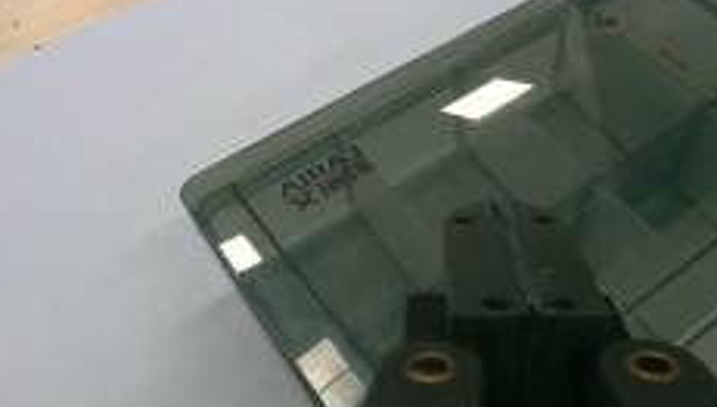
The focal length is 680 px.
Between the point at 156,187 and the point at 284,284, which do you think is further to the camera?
the point at 156,187

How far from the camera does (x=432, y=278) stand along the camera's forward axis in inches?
7.11

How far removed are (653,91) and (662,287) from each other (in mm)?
72

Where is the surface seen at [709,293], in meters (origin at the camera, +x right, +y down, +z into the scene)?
(0.091, 0.023, 0.164)

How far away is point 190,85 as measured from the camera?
298mm

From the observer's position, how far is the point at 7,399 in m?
0.222

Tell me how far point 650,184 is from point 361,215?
9.9 cm

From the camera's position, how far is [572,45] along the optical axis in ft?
0.756

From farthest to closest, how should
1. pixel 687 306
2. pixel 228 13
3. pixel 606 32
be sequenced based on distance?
pixel 228 13, pixel 606 32, pixel 687 306

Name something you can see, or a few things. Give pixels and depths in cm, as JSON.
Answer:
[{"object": "box lid", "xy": [656, 100], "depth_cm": 20.7}]

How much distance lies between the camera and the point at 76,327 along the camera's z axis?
234 millimetres

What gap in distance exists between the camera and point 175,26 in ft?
1.063

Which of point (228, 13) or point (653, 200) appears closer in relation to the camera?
point (653, 200)

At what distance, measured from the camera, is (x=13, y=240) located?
260 mm

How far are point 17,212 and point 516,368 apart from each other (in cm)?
24.1

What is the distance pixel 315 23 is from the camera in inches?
12.33

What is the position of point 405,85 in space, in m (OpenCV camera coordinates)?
(0.016, -0.039, 0.221)

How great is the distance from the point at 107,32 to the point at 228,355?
0.182 meters
